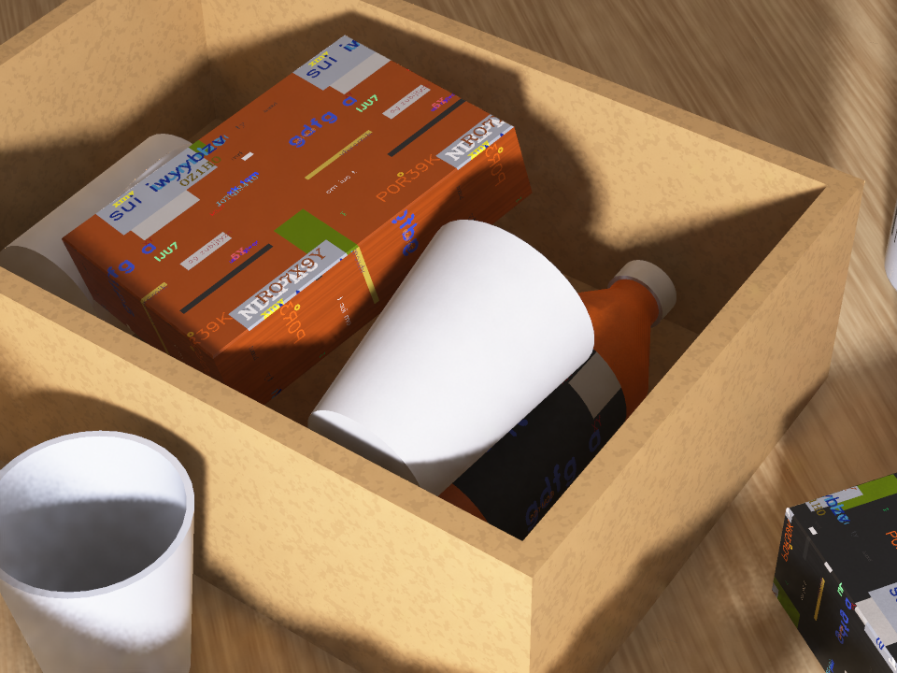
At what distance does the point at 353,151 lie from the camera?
0.790m

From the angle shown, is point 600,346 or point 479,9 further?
point 479,9

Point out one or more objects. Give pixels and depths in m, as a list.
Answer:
- box (296,218): 0.769 m

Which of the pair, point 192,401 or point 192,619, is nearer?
point 192,401

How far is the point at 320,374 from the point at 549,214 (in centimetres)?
13.8

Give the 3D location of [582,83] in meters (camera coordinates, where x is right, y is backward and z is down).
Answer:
(0.061, -0.831, -0.115)

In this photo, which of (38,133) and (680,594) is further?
(38,133)

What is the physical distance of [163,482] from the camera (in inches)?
27.95

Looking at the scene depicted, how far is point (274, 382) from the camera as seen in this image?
75.1 cm

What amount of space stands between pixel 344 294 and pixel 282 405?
0.370ft

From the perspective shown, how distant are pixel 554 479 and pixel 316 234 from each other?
0.467ft

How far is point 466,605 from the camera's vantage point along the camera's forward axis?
664 millimetres

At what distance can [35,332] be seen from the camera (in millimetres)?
737

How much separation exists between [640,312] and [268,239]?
0.175 meters

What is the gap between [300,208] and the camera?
772 mm

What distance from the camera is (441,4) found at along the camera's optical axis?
1.091 meters

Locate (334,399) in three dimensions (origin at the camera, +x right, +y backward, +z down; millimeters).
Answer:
(-43, -686, 24)

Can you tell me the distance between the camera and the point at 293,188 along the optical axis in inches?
30.82
